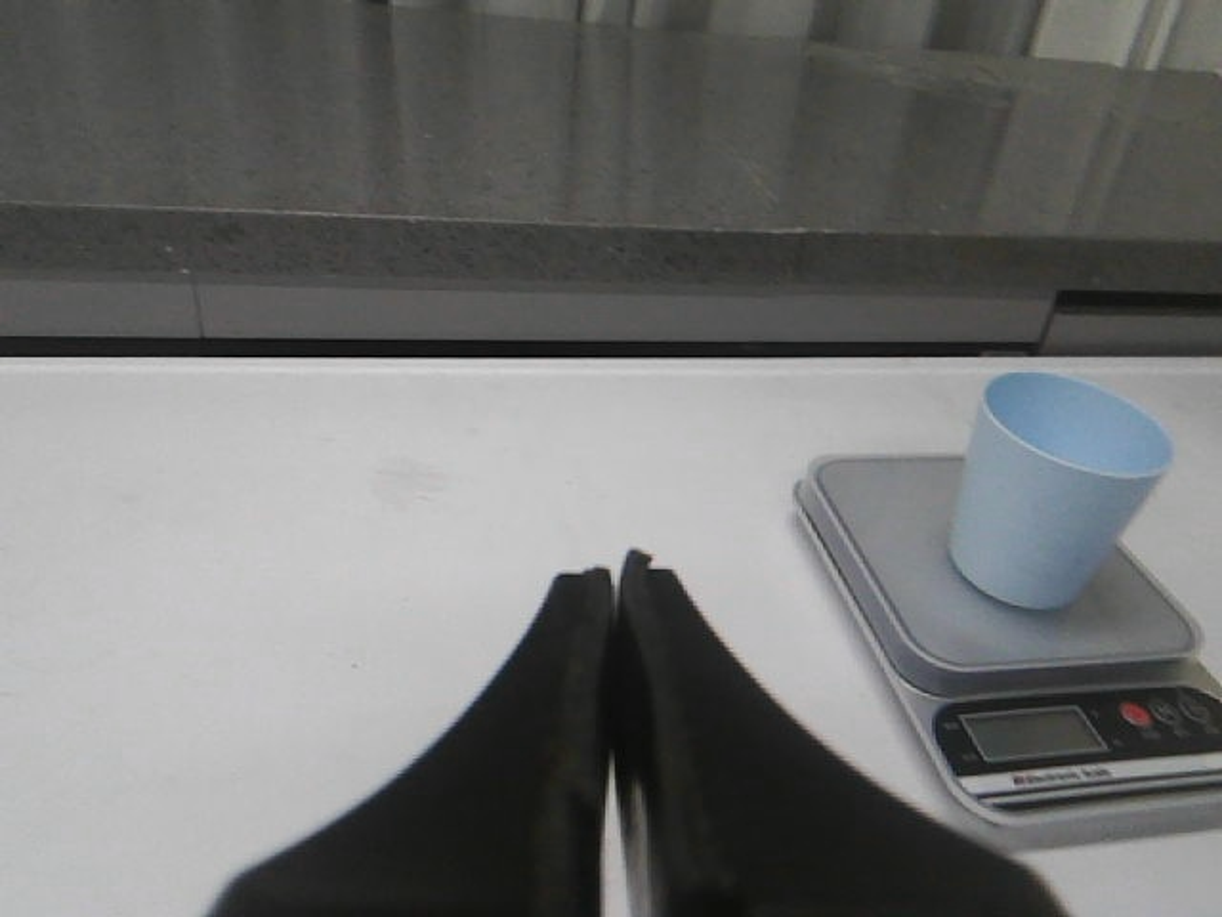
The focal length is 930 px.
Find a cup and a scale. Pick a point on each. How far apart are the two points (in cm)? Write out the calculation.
Cup: pixel (1037, 459), depth ≈ 36.8 cm
Scale: pixel (1072, 721), depth ≈ 38.4 cm
Difference in the image plane ≈ 10.9 cm
Depth difference = 38.4 - 36.8 = 1.6 cm
Distance = √(difference in the image plane² + depth difference²) = √(10.9² + 1.6²) = 11.0 cm
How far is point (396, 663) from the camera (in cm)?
39.7
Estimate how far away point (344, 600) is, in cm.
42.4
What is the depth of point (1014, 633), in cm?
40.1
